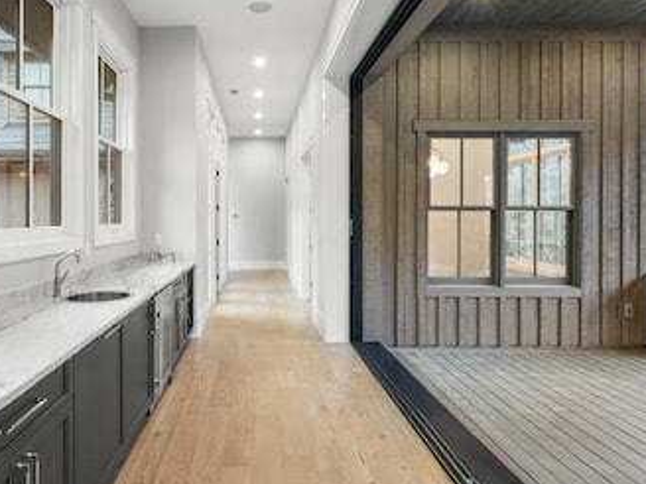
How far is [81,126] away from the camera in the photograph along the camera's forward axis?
11.1 feet

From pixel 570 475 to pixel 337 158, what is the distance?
344cm

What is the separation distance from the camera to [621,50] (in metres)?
5.53

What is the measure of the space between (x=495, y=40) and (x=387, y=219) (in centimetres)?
204

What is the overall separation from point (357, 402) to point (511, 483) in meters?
1.27

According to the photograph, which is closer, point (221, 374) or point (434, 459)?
point (434, 459)

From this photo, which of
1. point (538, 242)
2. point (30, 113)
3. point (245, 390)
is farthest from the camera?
point (538, 242)

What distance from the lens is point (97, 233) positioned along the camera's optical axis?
3.67 metres

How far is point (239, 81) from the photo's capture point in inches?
289

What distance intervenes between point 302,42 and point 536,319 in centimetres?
381

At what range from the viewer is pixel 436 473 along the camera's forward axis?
9.07 ft

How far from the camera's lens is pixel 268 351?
5.06 meters

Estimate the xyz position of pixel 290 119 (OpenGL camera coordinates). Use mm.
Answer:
(-700, 2394, -10079)

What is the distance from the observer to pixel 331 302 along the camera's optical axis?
542cm

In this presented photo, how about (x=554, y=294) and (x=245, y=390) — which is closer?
(x=245, y=390)

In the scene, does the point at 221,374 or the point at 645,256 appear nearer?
the point at 221,374

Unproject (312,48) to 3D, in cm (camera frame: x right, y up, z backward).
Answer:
(-17, 223, -599)

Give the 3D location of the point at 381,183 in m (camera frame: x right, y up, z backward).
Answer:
(0.54, 0.59, -5.33)

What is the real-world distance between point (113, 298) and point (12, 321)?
90 cm

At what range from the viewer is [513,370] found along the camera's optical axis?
468 centimetres

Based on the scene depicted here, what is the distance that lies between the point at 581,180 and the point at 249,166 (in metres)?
8.09

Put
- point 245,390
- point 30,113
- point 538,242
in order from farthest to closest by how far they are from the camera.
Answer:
point 538,242 → point 245,390 → point 30,113

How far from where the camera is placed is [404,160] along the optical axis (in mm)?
5358
